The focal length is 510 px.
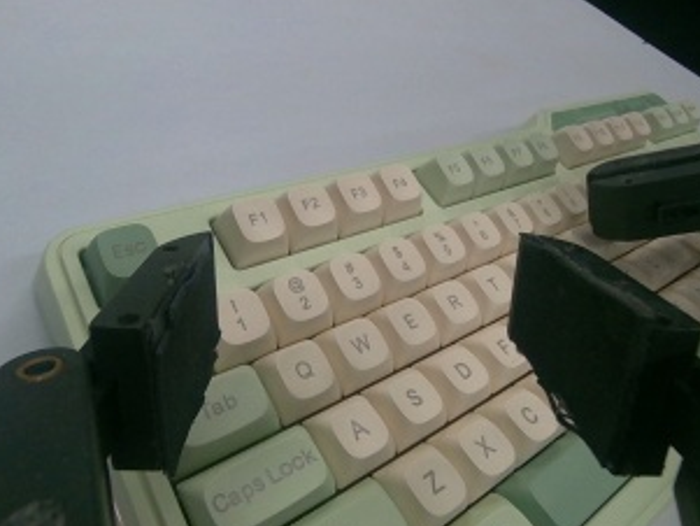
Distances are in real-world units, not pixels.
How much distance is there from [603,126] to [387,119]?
10.7 cm

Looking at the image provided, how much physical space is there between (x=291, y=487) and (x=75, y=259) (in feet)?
0.261

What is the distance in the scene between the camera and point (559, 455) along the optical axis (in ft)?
0.457

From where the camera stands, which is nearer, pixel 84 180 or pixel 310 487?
pixel 310 487

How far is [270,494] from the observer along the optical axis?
0.105 metres

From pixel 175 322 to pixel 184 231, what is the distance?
0.261 feet

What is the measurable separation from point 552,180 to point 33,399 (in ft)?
0.718

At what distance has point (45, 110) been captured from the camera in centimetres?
20.1

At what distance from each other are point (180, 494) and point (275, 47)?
0.255 m

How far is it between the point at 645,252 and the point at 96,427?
0.216m

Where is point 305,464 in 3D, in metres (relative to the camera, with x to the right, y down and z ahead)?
(-0.010, 0.045, 0.112)

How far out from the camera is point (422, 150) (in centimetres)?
26.8

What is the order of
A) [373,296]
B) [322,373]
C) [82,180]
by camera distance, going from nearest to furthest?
1. [322,373]
2. [373,296]
3. [82,180]

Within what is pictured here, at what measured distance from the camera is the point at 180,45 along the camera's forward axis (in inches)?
10.34

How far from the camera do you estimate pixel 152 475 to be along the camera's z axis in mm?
104

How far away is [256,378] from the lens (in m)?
0.120

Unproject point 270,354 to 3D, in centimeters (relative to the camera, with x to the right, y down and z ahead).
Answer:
(-2.0, 2.3, 12.7)

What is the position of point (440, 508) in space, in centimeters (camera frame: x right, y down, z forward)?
(2.0, 5.6, 11.6)

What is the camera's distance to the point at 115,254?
12.1 centimetres

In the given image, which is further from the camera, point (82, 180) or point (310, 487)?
point (82, 180)

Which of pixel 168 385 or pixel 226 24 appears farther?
pixel 226 24

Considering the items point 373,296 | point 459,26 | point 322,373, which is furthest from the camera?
point 459,26

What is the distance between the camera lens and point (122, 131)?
207 mm
